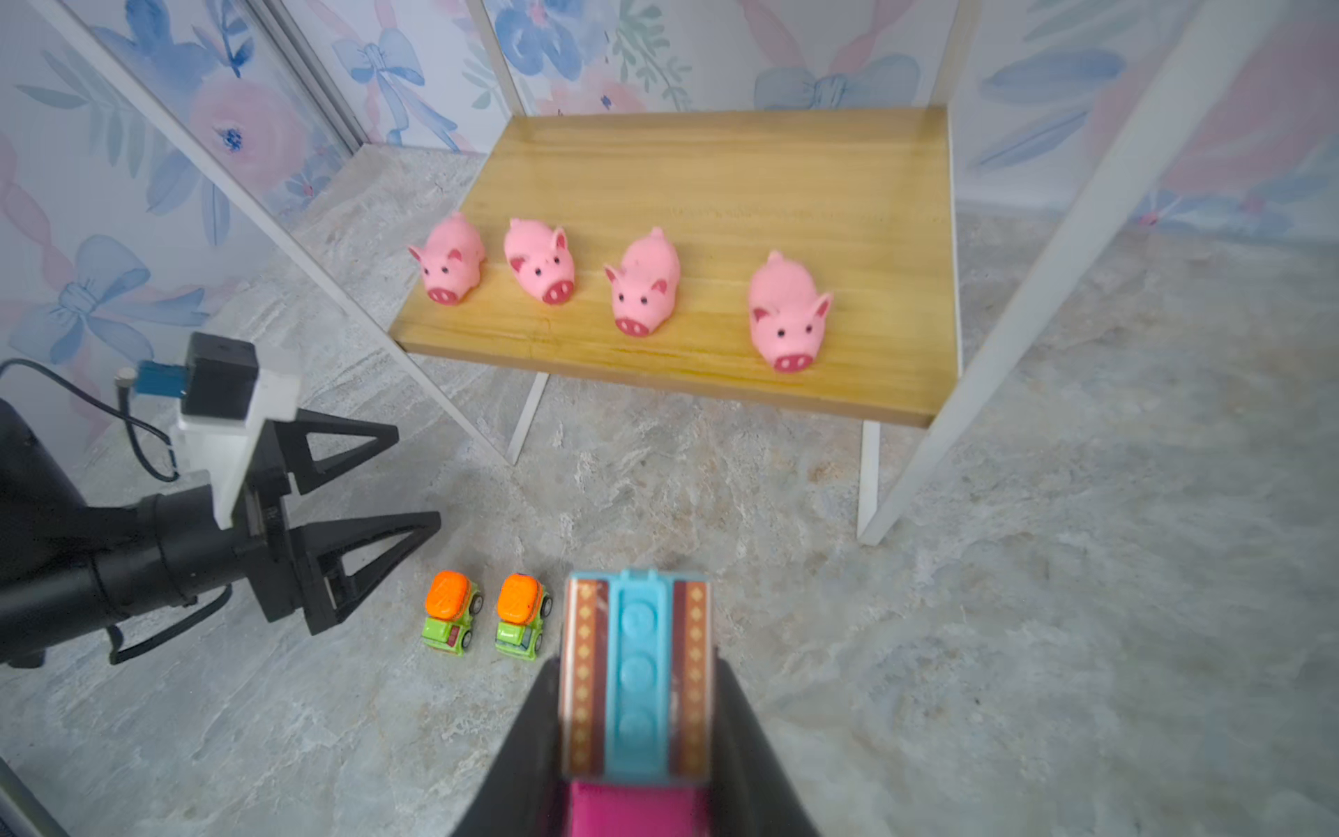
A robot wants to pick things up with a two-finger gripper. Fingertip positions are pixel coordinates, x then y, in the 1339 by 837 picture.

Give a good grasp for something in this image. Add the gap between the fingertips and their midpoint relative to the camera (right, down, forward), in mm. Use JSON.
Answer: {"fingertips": [[432, 673], [484, 563]], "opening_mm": 75, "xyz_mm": [-127, 136, 346]}

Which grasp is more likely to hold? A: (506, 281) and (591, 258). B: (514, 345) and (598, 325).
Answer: A

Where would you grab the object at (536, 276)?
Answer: [[503, 285], [594, 256]]

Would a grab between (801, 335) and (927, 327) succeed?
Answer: No

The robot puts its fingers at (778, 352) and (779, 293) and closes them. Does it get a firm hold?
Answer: No

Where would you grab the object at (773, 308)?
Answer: [[726, 327], [844, 312]]

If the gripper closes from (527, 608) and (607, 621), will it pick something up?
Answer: No

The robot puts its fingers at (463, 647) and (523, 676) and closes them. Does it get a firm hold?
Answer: No

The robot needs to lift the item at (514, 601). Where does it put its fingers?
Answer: [[513, 685], [540, 559]]

